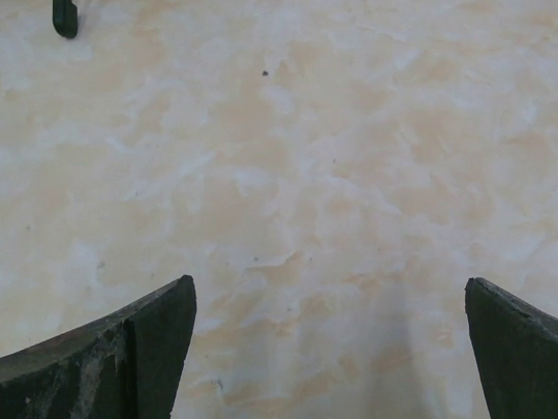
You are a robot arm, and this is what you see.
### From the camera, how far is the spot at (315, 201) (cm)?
about 23.7 centimeters

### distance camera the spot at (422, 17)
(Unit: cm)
about 30.1 centimeters

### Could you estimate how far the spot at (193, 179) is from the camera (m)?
about 0.249 meters

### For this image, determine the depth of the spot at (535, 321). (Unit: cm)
about 9.5 centimeters

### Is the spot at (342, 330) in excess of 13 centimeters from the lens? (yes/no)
yes

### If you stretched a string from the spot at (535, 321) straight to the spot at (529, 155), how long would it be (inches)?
about 7.0 inches

